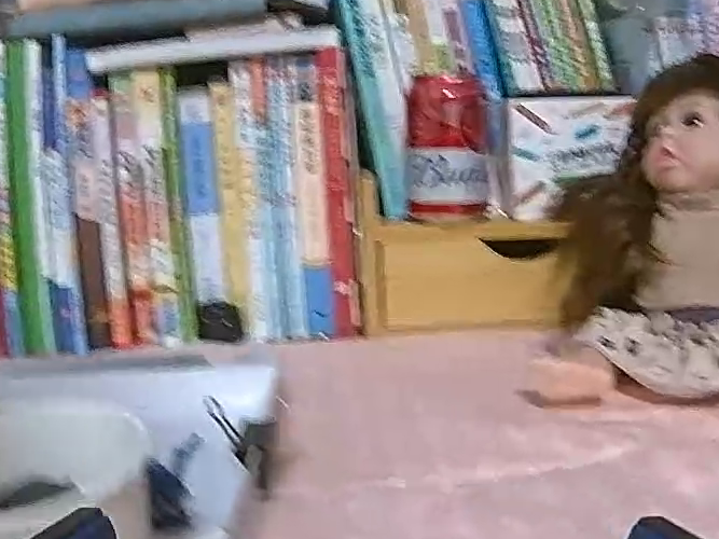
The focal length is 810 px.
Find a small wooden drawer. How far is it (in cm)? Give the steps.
Position in the image: (462, 272)
Edge pixels: (362, 255), (555, 255)
Span in the image = 555 − 362 = 193 px
Physical span ≈ 15.1 cm
Depth = focal length × physical span ÷ span in the image = 810 × 15.1 ÷ 193 = 63.4 cm
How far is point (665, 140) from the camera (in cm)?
47.4
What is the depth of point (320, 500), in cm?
35.7
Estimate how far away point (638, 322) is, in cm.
48.6
